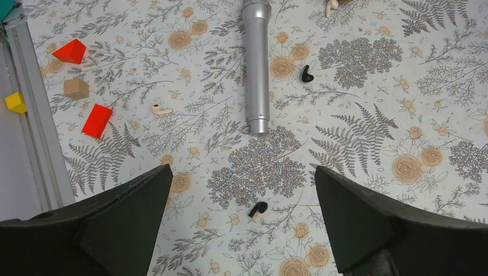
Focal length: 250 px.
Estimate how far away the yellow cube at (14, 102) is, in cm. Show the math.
True size ≈ 3.5 cm
Endpoints: (12, 94), (18, 113)
Size in the image = √((18 − 12)² + (113 − 94)²) = 20 px
Depth = focal length × true size / size in the image = 250 × 3.5 / 20 = 43.8 cm
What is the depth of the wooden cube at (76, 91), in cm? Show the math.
True size ≈ 3.4 cm
Endpoints: (76, 78), (76, 99)
Size in the image = 99 − 78 = 21 px
Depth = focal length × true size / size in the image = 250 × 3.4 / 21 = 40.5 cm
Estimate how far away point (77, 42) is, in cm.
41.2
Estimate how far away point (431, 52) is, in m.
0.386
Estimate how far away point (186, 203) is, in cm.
36.1
